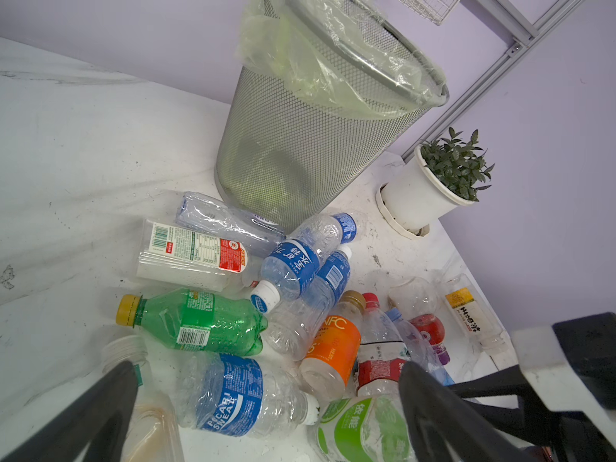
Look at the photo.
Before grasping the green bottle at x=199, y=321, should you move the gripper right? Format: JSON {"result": false}
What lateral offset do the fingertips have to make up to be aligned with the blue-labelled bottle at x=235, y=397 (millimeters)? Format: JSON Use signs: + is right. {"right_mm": -31}
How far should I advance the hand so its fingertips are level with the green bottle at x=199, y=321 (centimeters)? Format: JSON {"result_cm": 14.4}
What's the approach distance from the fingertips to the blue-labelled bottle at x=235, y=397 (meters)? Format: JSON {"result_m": 0.093}
